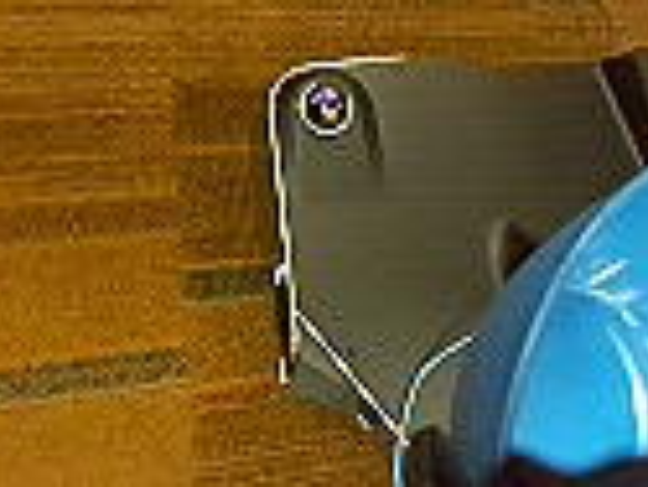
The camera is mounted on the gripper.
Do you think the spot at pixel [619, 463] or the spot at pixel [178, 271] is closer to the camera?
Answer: That's the spot at pixel [619, 463].
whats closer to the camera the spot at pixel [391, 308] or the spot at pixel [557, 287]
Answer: The spot at pixel [557, 287] is closer.
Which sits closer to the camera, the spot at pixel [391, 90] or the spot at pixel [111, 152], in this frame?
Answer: The spot at pixel [391, 90] is nearer the lens.
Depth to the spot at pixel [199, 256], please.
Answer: Approximately 62.2 centimeters.
